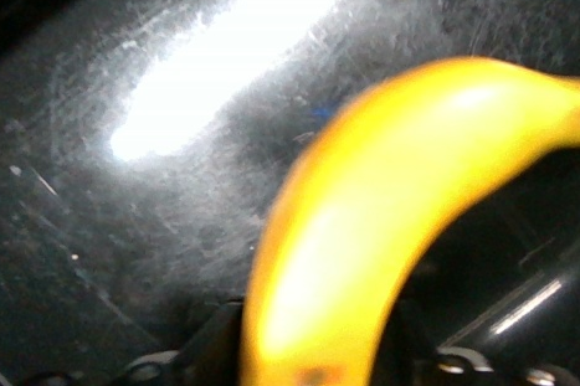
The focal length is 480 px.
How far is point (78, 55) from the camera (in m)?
0.142
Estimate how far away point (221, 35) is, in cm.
14.2
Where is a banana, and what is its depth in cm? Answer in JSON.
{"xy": [384, 224], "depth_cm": 10.8}
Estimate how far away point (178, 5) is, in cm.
14.1
